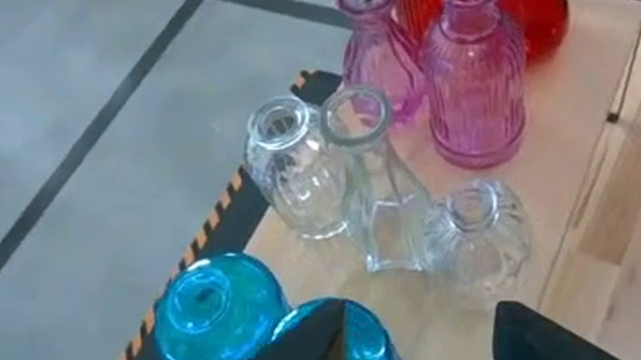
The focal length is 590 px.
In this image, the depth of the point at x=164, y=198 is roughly 1.76 m.
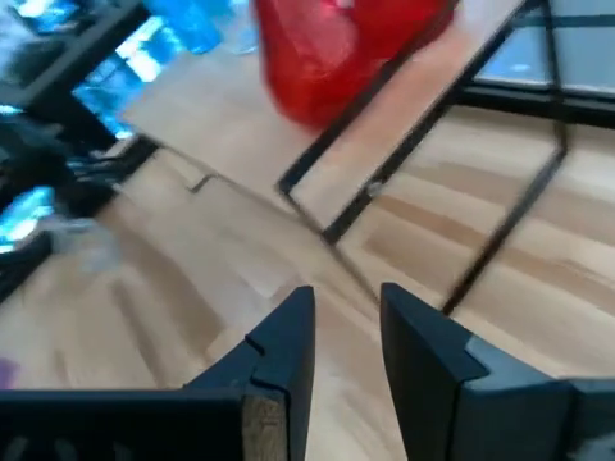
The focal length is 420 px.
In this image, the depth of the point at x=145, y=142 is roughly 0.76 m.
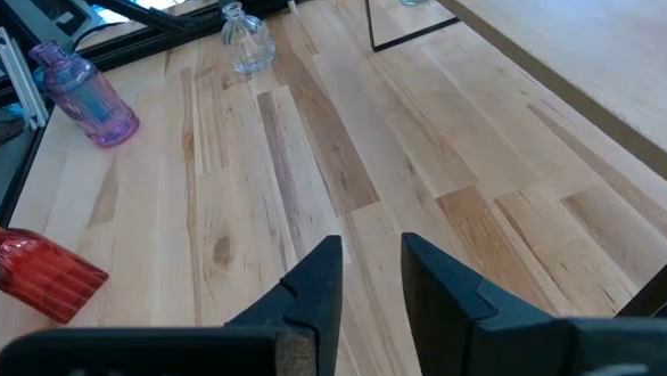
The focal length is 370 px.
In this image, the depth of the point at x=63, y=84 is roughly 0.42 m.
